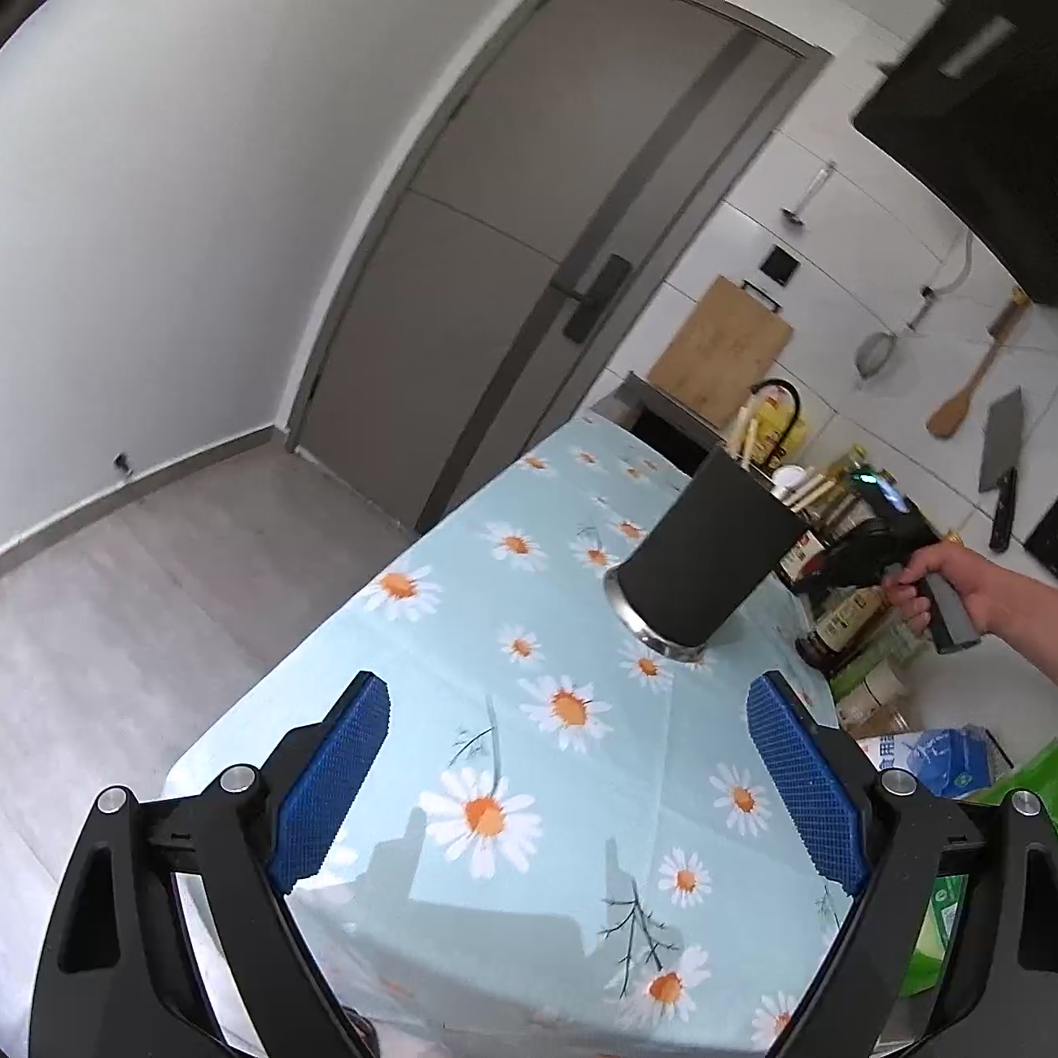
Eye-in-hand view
**Question:** Depth reading at the cleaver located at (997, 456)? Measure in centimetres. No need to be exact. Tell me briefly.
**Answer:** Looks like 52 cm.

**Question:** Depth reading at the black holder located at (725, 534)? Measure in centimetres. No need to be exact. Tell me briefly.
**Answer:** Roughly 38 cm.

**Question:** From this photo, how wide is the black holder located at (725, 534)? Measure in centimetres. No need to be exact. Tell me briefly.
**Answer:** About 10 cm.

